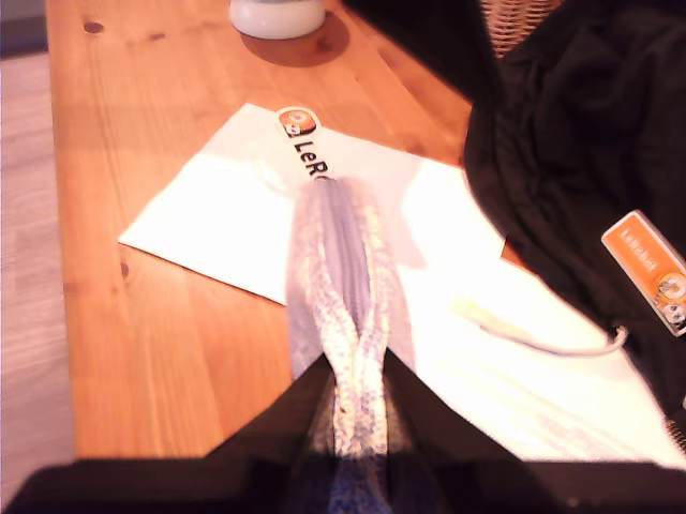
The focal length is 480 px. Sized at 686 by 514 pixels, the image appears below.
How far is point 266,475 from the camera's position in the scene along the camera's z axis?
0.204 feet

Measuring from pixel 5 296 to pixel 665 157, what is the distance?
1.711ft

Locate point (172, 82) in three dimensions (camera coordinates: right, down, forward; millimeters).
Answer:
(-203, -201, 553)

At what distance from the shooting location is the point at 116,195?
44.1 cm

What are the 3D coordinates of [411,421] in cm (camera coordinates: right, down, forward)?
(1.1, 3.0, 9.0)

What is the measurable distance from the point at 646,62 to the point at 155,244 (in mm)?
423

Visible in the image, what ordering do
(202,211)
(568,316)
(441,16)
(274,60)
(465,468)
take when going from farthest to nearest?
(274,60), (202,211), (568,316), (441,16), (465,468)

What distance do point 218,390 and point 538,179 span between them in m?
0.324

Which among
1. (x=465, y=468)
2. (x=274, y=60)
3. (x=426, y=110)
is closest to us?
(x=465, y=468)

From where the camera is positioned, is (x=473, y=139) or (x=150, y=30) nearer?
(x=473, y=139)

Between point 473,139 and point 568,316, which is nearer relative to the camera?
point 568,316

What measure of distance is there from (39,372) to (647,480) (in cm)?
37.7

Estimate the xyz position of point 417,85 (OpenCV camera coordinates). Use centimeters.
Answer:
(7.8, -20.3, 56.5)

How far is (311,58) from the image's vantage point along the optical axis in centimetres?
59.5

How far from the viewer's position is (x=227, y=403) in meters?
0.324

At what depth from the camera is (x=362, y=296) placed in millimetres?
119

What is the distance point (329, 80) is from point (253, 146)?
0.142 m

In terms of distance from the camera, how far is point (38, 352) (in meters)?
0.343

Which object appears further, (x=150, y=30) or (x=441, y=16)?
(x=150, y=30)

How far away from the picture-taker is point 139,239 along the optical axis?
409 millimetres

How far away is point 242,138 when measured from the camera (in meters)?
0.495

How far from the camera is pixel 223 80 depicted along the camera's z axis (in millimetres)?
559

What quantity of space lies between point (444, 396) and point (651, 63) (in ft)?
1.009
